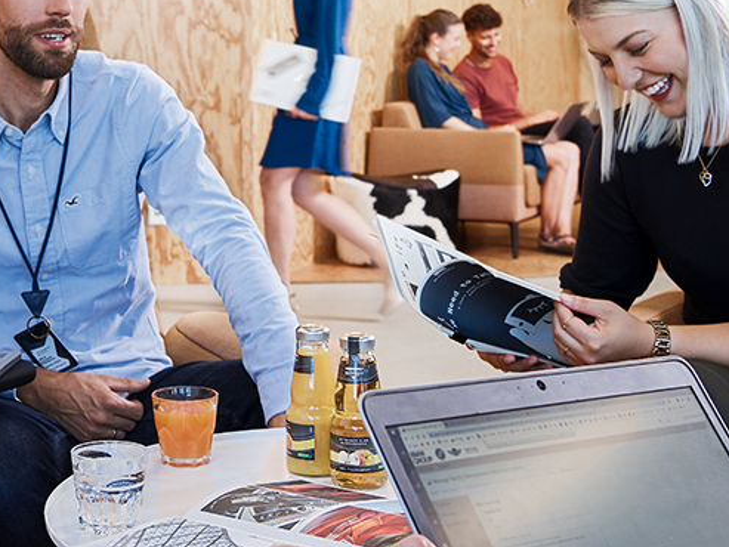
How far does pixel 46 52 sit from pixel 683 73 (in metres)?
1.10

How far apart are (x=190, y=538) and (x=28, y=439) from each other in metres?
0.64

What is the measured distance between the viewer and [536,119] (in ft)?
27.1

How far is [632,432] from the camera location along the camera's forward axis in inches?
47.4

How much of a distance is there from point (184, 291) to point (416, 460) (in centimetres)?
484

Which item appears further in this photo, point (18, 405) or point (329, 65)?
point (329, 65)

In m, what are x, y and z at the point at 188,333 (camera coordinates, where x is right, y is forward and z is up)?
(-0.32, 2.50, -0.11)

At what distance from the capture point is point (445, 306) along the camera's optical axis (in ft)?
6.46

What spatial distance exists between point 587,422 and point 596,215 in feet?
4.01

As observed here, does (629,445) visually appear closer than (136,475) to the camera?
Yes

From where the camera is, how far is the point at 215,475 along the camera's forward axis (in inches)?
68.3

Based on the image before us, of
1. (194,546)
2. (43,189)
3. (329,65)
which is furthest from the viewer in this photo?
(329,65)

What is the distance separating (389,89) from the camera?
25.3 feet

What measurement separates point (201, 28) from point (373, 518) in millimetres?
4752

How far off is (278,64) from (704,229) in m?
2.81

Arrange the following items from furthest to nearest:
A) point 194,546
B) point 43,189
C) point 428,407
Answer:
point 43,189, point 194,546, point 428,407

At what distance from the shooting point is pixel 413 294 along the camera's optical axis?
2035mm

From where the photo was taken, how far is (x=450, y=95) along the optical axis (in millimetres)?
7470

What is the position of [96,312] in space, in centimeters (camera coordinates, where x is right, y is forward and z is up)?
(-49, 248, -7)

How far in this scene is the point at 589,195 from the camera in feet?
7.92

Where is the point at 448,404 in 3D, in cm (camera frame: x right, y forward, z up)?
(7, 117, -11)

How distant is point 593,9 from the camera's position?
217 centimetres
